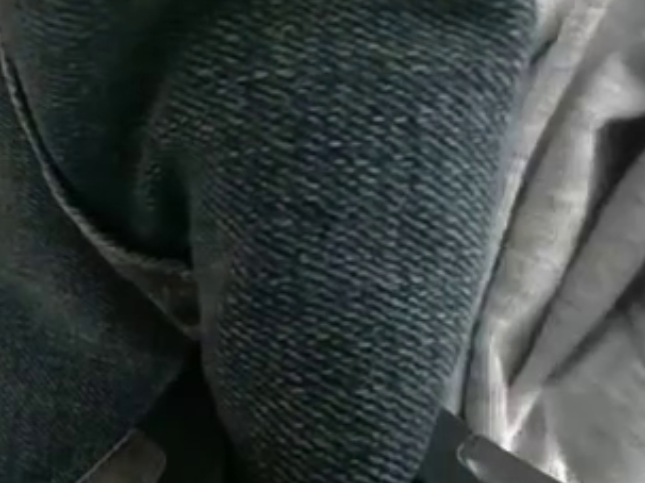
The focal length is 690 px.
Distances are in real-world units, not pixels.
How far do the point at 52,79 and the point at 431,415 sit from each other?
0.187 ft

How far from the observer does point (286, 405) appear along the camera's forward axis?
0.071m

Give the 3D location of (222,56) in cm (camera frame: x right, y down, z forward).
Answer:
(-1.0, -1.9, 7.1)

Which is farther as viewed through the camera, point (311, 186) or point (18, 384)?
point (18, 384)

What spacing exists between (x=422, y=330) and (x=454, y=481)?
0.016m

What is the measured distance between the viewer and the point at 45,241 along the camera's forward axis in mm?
96

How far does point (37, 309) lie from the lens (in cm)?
10.0

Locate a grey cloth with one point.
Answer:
[643, 298]

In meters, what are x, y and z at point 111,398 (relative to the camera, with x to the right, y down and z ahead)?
(-0.032, 0.024, 0.100)

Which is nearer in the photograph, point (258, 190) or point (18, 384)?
point (258, 190)

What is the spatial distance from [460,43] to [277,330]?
34 millimetres

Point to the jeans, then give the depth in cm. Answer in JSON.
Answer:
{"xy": [305, 362], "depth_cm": 7.0}

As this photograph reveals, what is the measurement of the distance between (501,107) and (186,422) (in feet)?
0.159

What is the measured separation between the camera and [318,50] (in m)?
0.069

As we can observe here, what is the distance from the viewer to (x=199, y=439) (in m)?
0.072

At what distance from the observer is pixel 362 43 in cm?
7.0

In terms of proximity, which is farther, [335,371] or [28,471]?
[28,471]

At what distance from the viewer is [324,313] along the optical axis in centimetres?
7.1

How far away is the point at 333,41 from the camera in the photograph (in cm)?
6.9
